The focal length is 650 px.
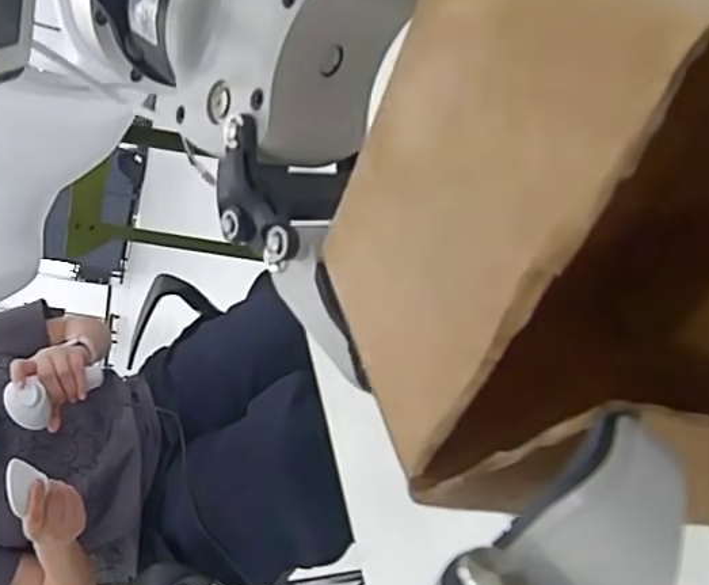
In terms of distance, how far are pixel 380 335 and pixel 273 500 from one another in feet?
2.084

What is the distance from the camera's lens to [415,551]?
10.92 inches

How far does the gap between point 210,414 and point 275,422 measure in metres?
0.182

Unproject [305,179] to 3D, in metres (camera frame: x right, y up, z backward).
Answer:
(-0.016, 0.033, -0.198)

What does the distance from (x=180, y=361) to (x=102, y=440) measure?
162 millimetres

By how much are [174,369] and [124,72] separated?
0.732 meters

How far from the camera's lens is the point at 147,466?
2.816ft

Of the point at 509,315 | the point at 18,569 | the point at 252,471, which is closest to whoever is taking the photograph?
the point at 509,315

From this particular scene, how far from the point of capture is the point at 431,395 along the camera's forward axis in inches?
4.49

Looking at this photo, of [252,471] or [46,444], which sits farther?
[46,444]

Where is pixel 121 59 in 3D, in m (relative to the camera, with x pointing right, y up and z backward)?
(-0.083, 0.086, -0.230)

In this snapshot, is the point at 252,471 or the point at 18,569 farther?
the point at 18,569

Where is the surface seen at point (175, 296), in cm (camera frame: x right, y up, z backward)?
(-31.5, 0.0, -111.7)

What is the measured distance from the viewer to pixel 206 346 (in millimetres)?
884

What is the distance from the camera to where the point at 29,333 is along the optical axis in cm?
95.9

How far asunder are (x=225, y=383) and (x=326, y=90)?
69.9 cm

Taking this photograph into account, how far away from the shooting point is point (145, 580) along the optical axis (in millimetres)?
761

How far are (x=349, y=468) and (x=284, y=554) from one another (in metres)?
0.452

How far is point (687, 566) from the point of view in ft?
0.538

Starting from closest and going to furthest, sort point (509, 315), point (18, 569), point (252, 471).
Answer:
point (509, 315) → point (252, 471) → point (18, 569)

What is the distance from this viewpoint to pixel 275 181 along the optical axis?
0.191 m

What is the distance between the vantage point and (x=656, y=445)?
0.094 m
